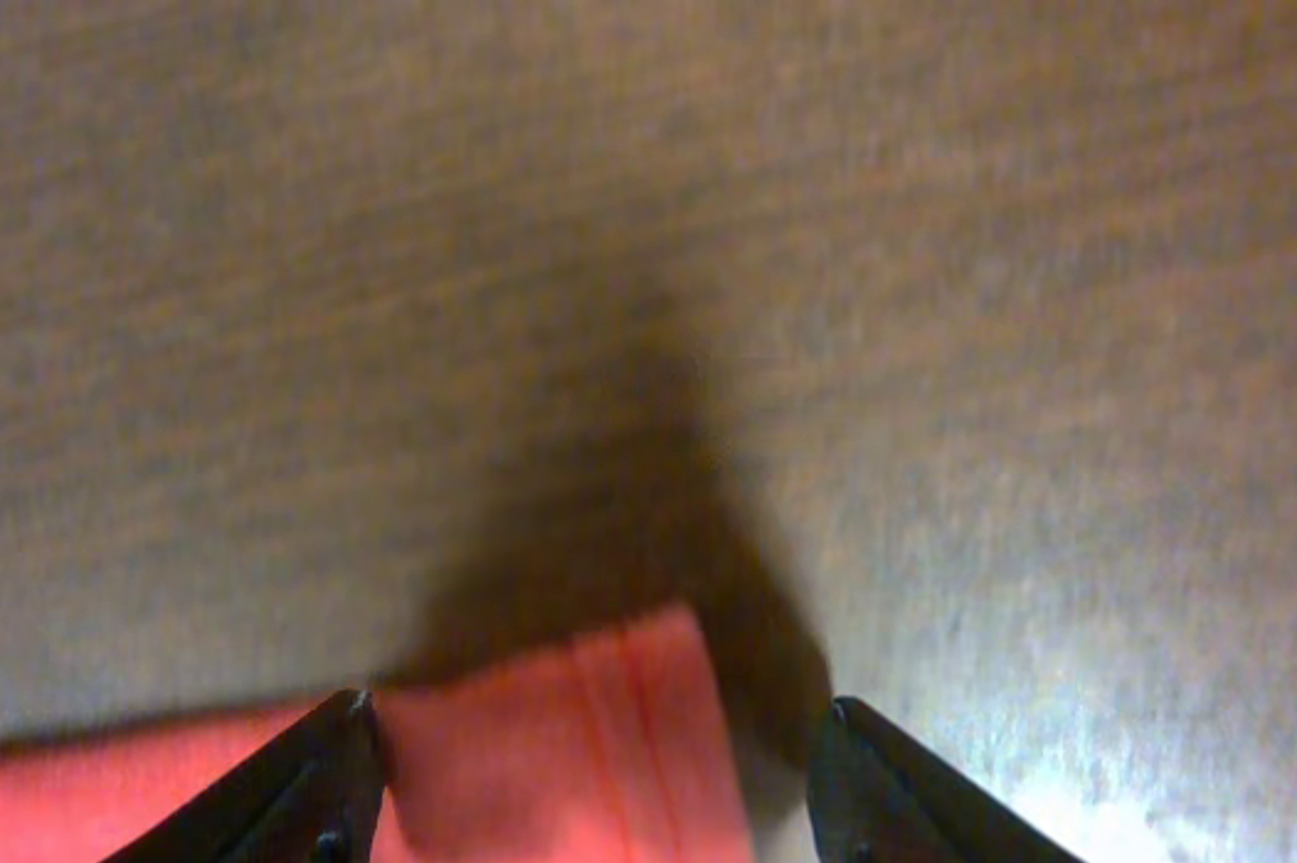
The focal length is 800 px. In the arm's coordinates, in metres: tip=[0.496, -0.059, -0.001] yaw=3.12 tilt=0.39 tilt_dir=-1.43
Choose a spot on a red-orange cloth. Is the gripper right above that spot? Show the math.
Red-orange cloth: pixel (565, 787)
Spot straight below the gripper: (595, 717)
Error right in the picture ≈ -0.004 m
Error up in the picture ≈ -0.009 m
Picture right, in the arm's axes = (cos(yaw), sin(yaw)) = (cos(3.12), sin(3.12)) = (-1.000, 0.022)
Picture up, in the arm's axes = (-sin(yaw), cos(yaw)) = (-0.022, -1.000)
Move = error right * picture right + error up * picture up = -0.004 * (-1.000, 0.022) + (-0.009) * (-0.022, -1.000) = (0.004, 0.009) m
Goal = tip + move = (0.496, -0.059) + (0.004, 0.009) = (0.500, -0.050) m
Length of the move = sqrt(0.004^2 + 0.009^2) = 0.010 m
Lined up (within 0.02 m)? 0.010 < 0.02, so yes
